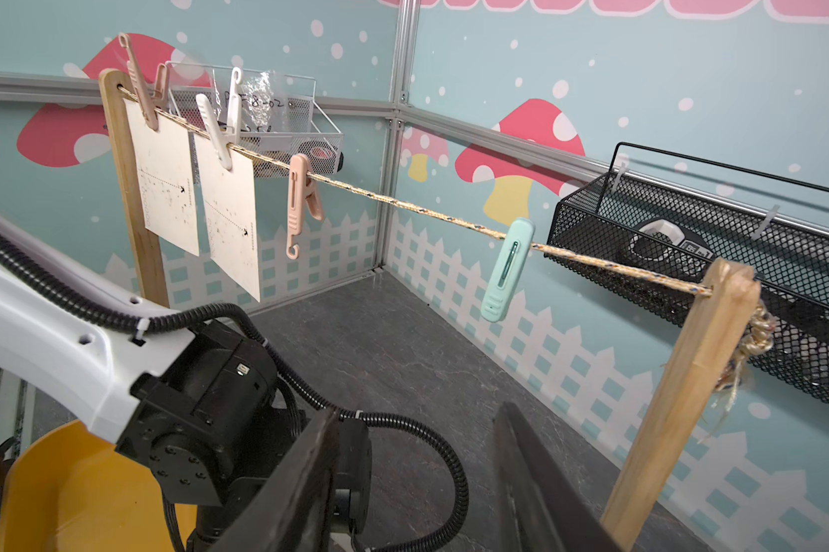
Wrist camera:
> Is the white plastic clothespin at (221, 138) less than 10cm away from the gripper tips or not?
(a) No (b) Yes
(a)
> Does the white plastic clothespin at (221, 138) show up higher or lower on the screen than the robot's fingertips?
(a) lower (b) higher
(b)
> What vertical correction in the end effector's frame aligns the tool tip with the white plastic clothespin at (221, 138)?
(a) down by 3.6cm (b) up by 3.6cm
(b)
